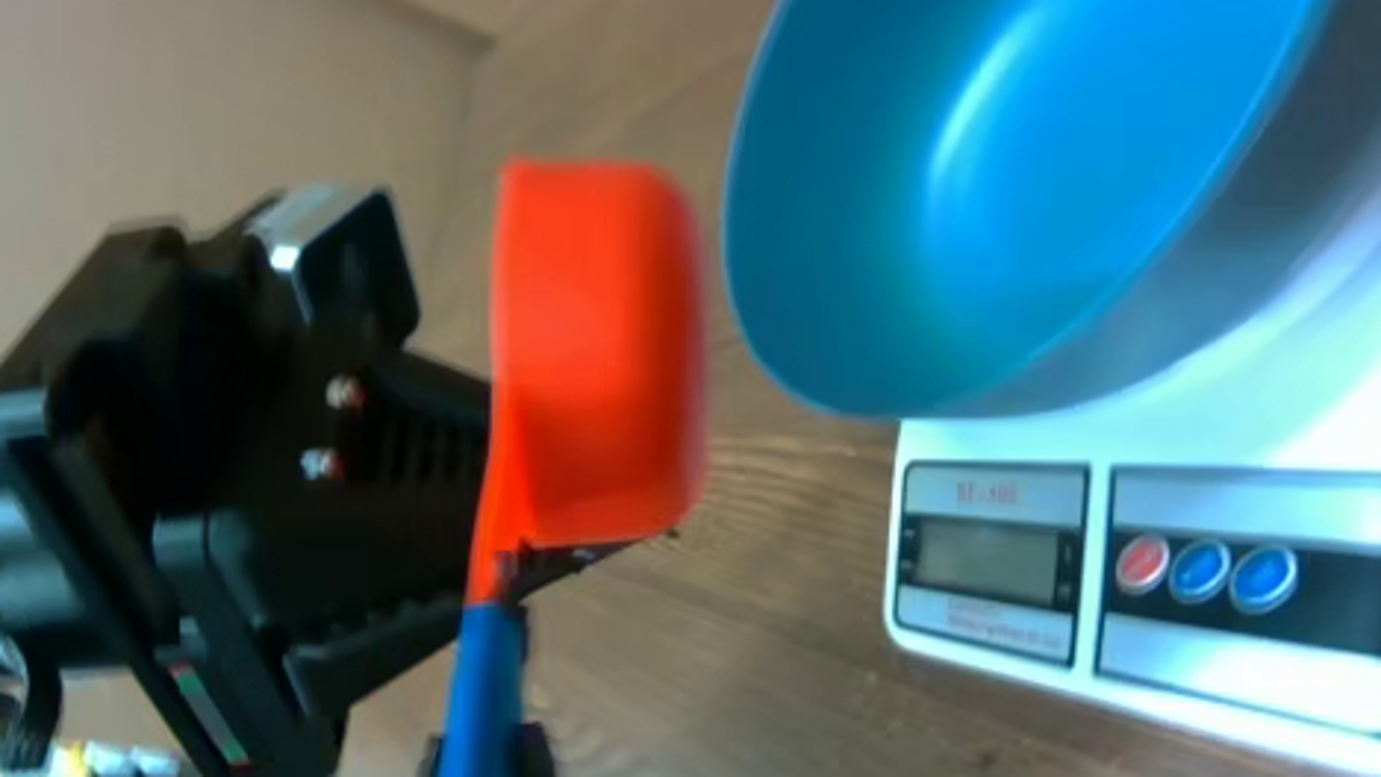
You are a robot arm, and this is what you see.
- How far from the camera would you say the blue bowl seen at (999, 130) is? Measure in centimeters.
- 28.1 centimeters.
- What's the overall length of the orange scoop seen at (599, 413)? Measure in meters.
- 0.057 meters.
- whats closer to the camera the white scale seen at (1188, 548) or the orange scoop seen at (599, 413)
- The orange scoop.
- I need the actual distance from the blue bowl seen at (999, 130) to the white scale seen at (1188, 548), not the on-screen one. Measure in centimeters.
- 13.3 centimeters.
